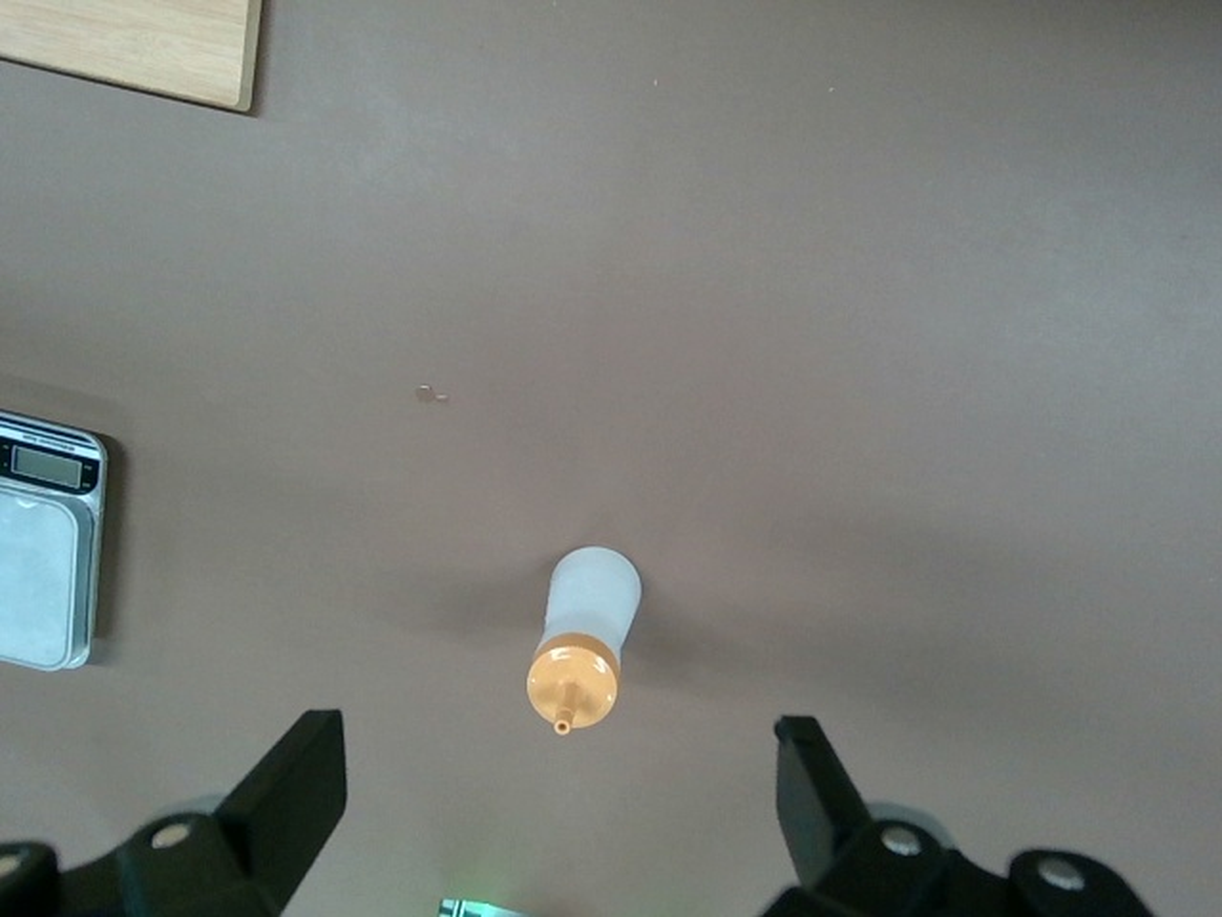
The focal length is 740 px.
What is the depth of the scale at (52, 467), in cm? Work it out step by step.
True size ~ 19.8 cm
Opposite edges: (53, 425), (53, 669)
Apparent size = 669 - 425 = 244 px
Distance = focal length * true size / apparent size = 740 * 19.8 / 244 = 60.0 cm
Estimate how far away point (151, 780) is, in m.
0.650
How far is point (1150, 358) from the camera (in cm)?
52.3
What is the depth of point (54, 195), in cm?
54.5
